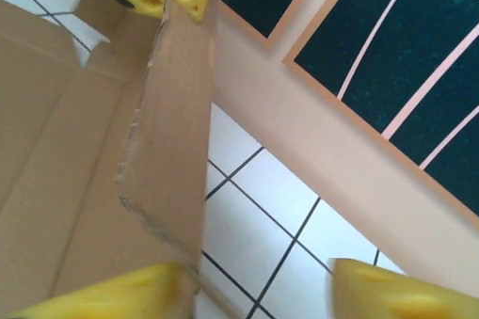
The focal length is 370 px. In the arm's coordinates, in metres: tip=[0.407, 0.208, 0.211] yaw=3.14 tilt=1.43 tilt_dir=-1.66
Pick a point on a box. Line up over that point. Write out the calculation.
Box: at (39, 224)
Where the gripper would land: below the picture
Gap right in the picture ≈ -0.067 m
Gap up in the picture ≈ 0.129 m
Picture right, in the arm's axes = (cos(yaw), sin(yaw)) = (cos(3.14), sin(3.14)) = (-1.000, 0.002)
Picture up, in the arm's axes = (-sin(yaw), cos(yaw)) = (-0.002, -1.000)
Move = gap right × picture right + gap up × picture up = -0.067 × (-1.000, 0.002) + 0.129 × (-0.002, -1.000) = (0.067, -0.129) m
Target = tip + move = (0.407, 0.208) + (0.067, -0.129) = (0.474, 0.079) m
Length of the move = √(0.067² + (-0.129)²) = 0.145 m
Lined up already (within 0.02 m)? 0.145 ≥ 0.02, so no
